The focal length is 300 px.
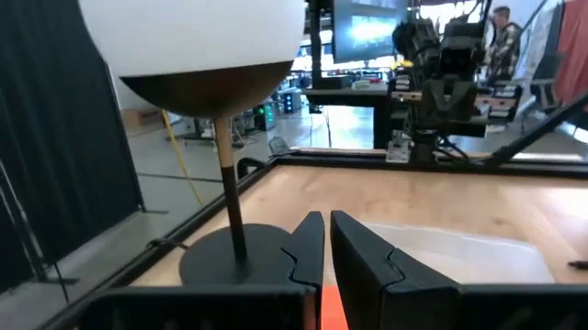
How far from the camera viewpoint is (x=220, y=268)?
0.358m

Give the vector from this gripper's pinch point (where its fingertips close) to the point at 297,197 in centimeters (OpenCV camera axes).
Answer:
(-0.9, 4.0, 48.8)

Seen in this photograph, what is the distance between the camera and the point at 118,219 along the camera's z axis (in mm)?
2145

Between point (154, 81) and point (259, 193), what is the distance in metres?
0.410

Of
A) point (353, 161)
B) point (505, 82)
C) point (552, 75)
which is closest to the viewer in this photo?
point (505, 82)

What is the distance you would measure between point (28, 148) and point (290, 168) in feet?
5.380

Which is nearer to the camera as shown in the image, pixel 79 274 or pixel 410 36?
pixel 410 36

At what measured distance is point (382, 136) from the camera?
108.4cm

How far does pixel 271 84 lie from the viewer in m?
0.284

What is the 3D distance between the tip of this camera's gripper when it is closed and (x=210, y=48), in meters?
0.176

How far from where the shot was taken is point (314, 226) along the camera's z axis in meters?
0.090

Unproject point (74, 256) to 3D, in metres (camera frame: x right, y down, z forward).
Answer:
(-1.376, 0.548, 1.828)

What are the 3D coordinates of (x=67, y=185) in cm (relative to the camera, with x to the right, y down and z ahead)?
(-138.7, 10.6, 178.5)

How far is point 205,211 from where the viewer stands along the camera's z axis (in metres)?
0.528

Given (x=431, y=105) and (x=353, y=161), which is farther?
(x=353, y=161)

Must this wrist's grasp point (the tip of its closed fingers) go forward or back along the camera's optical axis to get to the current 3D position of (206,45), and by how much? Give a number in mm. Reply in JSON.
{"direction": "forward", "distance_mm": 114}

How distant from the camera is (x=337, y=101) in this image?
119.7 centimetres

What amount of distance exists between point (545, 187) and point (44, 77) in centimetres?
226.0

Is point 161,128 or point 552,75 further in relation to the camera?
point 161,128

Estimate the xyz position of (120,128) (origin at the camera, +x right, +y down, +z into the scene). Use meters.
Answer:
(-1.303, -0.292, 2.192)

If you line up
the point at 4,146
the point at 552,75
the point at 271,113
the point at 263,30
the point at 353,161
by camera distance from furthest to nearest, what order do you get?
1. the point at 271,113
2. the point at 552,75
3. the point at 4,146
4. the point at 353,161
5. the point at 263,30

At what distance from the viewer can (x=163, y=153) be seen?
3.898 m

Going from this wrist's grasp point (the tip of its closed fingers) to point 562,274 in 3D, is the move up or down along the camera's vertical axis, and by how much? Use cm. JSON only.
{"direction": "down", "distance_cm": 10.5}

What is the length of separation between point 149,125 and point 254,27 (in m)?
4.833

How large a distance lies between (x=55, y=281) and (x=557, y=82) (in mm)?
4467

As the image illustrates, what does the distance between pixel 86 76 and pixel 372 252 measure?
7.847 feet

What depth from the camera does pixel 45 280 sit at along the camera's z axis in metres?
1.622
